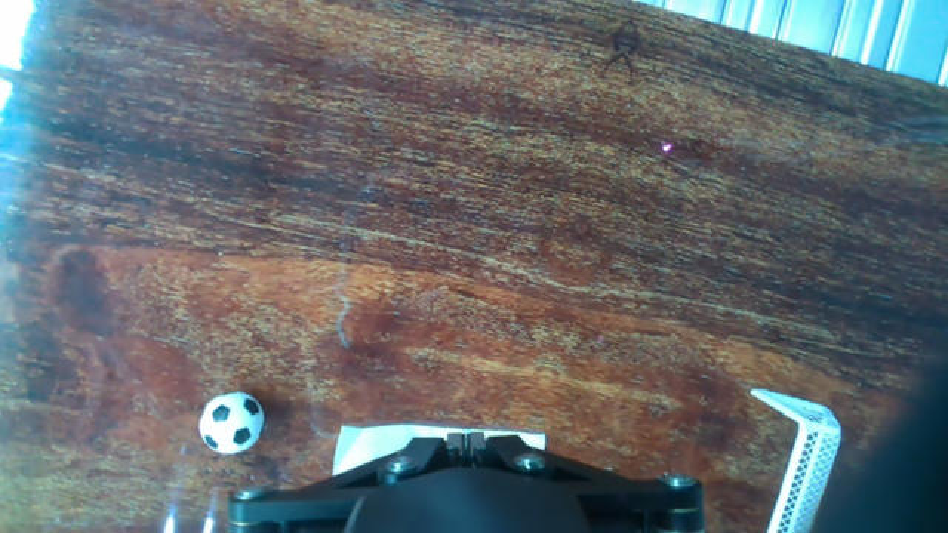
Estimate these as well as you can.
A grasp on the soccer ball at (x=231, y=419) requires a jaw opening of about 33 mm.
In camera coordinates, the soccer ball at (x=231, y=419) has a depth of 385 mm.
